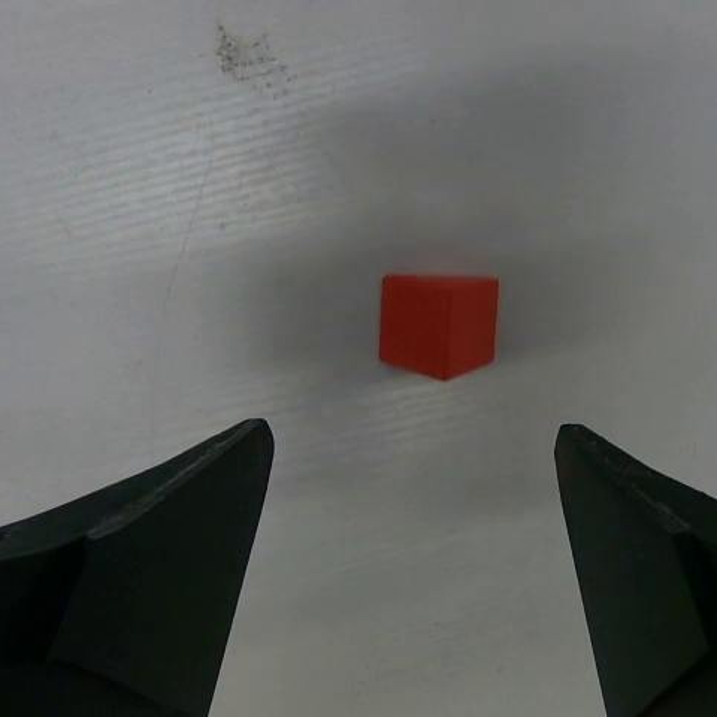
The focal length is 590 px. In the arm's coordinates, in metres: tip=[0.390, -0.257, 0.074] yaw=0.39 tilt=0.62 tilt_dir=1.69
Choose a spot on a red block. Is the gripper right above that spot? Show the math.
Red block: at (438, 320)
Spot straight below the gripper: (391, 377)
Offset right in the image ≈ 0.012 m
Offset up in the image ≈ 0.022 m
Image right, in the arm's axes = (cos(yaw), sin(yaw)) = (cos(0.39), sin(0.39)) = (0.925, 0.380)
Image up, in the arm's axes = (-sin(yaw), cos(yaw)) = (-0.380, 0.925)
Move = offset right × image right + offset up × image up = 0.012 × (0.925, 0.380) + 0.022 × (-0.380, 0.925) = (0.003, 0.025) m
Target = tip + move = (0.390, -0.257) + (0.003, 0.025) = (0.393, -0.232) m
Length of the move = √(0.003² + 0.025²) = 0.025 m
Lined up (within 0.02 m)? 0.025 ≥ 0.02, so no
